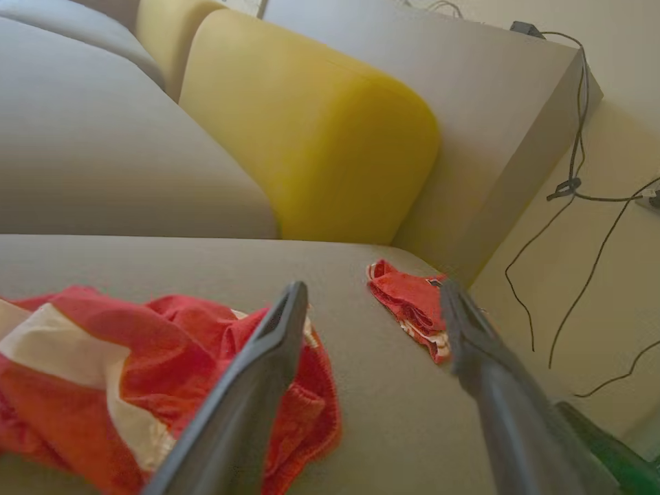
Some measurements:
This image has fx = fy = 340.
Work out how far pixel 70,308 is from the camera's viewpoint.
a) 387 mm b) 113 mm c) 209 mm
c) 209 mm
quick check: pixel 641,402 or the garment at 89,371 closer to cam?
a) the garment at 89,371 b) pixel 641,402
a) the garment at 89,371
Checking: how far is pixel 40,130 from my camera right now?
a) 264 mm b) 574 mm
b) 574 mm
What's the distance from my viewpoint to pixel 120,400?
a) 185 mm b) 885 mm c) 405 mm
a) 185 mm
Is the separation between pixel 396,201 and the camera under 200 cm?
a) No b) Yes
b) Yes
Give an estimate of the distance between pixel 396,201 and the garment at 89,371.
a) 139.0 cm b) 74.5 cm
b) 74.5 cm
